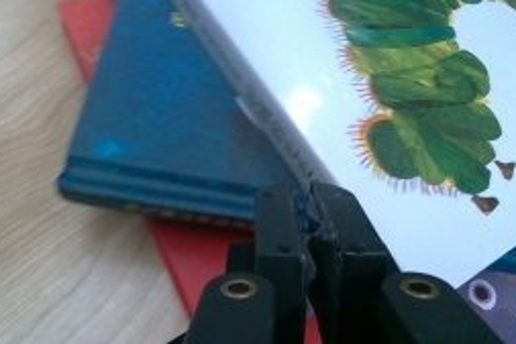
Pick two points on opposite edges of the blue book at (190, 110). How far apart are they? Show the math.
True span ≈ 5.2 cm
Edge pixels: (94, 78), (262, 134)
Apparent span = √((262 − 94)² + (134 − 78)²) = 177 px
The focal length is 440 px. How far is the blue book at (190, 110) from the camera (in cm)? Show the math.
Distance = focal length × true span ÷ apparent span = 440 × 5.2 ÷ 177 = 12.9 cm
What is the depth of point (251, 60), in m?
0.128
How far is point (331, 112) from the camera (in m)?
0.112
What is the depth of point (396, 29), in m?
0.131
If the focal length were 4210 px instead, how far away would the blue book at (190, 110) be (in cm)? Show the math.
Distance = focal length × true span ÷ apparent span = 4210 × 5.2 ÷ 177 = 123.7 cm
